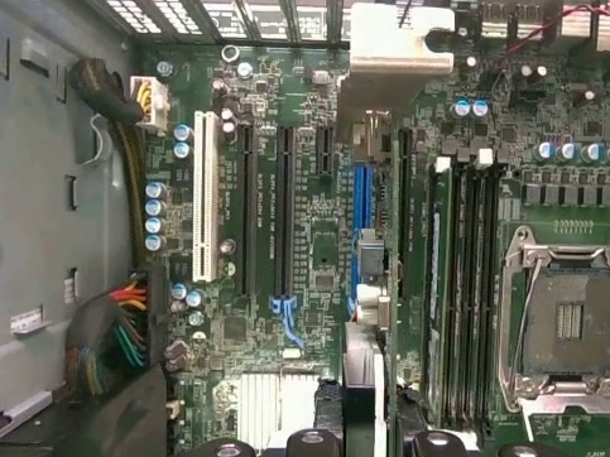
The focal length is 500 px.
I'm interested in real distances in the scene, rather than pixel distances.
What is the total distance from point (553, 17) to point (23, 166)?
9.53 inches

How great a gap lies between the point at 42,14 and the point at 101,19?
47mm

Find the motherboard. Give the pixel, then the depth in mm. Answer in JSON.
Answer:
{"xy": [281, 191], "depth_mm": 266}

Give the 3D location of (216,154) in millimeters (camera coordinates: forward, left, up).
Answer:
(262, 45, 38)

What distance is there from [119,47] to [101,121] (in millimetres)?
49

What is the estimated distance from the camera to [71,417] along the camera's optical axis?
0.181 metres

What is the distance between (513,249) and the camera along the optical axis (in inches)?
10.27

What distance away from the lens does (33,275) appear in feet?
0.614

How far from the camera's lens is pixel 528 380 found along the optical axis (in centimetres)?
25.8

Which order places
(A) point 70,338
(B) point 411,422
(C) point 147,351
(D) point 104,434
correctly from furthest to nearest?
(C) point 147,351
(A) point 70,338
(D) point 104,434
(B) point 411,422

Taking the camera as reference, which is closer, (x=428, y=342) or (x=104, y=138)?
(x=104, y=138)

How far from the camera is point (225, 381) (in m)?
0.271

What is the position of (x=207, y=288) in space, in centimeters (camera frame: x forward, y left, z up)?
(26.9, 5.1, -3.2)

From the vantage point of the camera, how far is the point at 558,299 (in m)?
0.260

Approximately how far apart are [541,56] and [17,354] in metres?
0.273

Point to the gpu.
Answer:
(366, 304)

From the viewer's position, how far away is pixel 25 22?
180 mm

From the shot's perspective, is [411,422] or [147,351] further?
[147,351]

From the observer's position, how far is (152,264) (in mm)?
263
